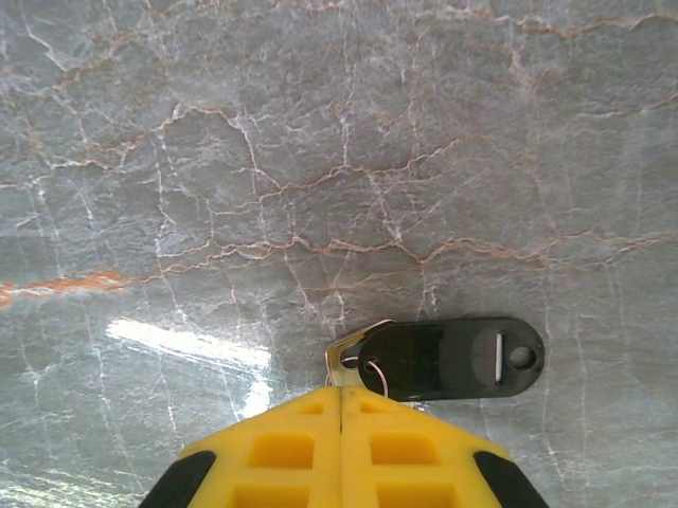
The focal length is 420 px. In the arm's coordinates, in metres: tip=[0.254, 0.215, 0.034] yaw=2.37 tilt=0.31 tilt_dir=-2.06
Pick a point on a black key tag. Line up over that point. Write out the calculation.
Black key tag: pixel (483, 357)
Where the gripper would land: (351, 369)
Offset right in the image: about 0.035 m
Offset up in the image: about 0.005 m
Image right, in the arm's axes = (cos(yaw), sin(yaw)) = (cos(2.37), sin(2.37)) = (-0.717, 0.697)
Image up, in the arm's axes = (-sin(yaw), cos(yaw)) = (-0.697, -0.717)
Move = offset right * image right + offset up * image up = 0.035 * (-0.717, 0.697) + 0.005 * (-0.697, -0.717) = (-0.029, 0.021) m
New position = tip + move = (0.254, 0.215) + (-0.029, 0.021) = (0.225, 0.236) m
Distance to move = sqrt((-0.029)^2 + 0.021^2) = 0.036 m
Lined up before moving (within 0.02 m)? 0.036 >= 0.02, so no
